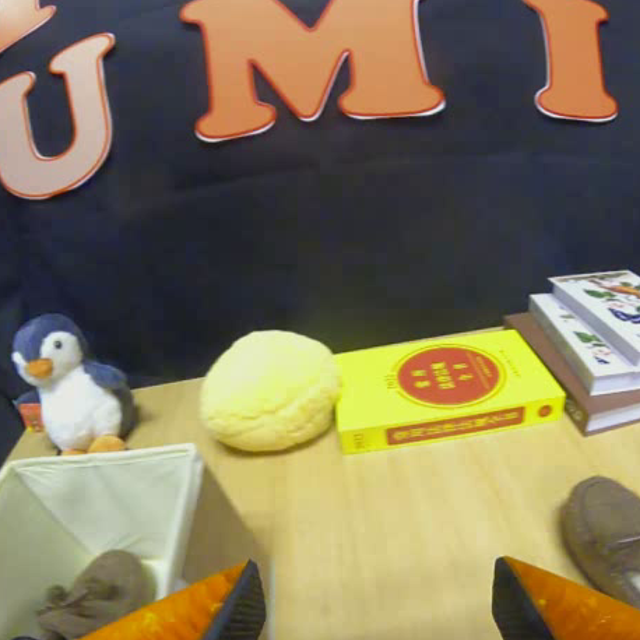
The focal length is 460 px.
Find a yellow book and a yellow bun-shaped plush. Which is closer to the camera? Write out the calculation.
Yellow book: at (449, 387), depth ≈ 52.6 cm
Yellow bun-shaped plush: at (274, 373), depth ≈ 46.0 cm
Compare the depths: 46.0 < 52.6
Closer: yellow bun-shaped plush
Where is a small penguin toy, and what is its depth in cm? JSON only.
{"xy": [81, 387], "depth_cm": 50.1}
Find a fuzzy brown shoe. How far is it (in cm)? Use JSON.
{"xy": [628, 544], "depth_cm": 27.0}
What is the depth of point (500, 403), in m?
0.49
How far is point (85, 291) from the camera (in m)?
0.69
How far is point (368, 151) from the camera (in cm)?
58.2
